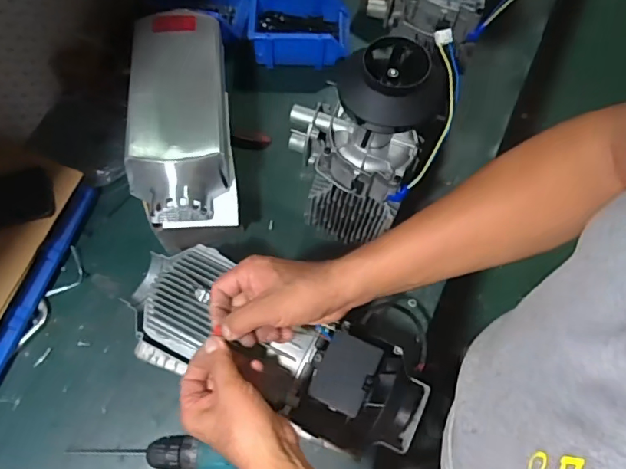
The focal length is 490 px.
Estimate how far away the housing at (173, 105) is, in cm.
72.8
